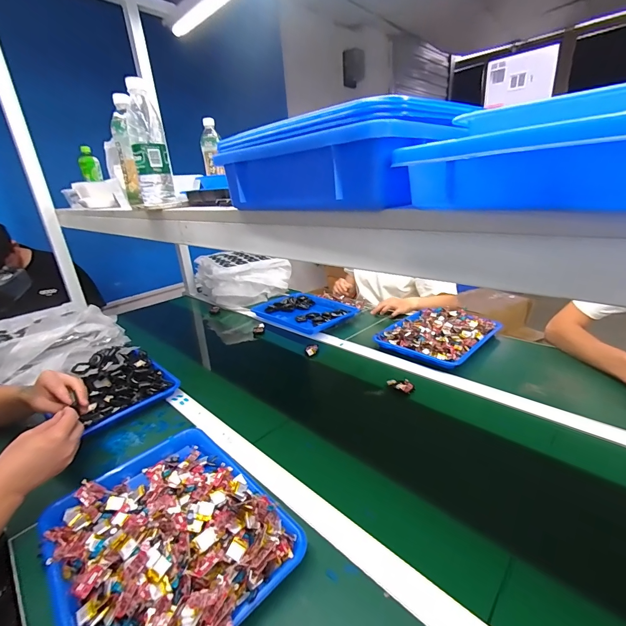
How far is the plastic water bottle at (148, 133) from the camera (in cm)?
64.4
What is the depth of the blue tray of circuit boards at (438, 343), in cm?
94.1
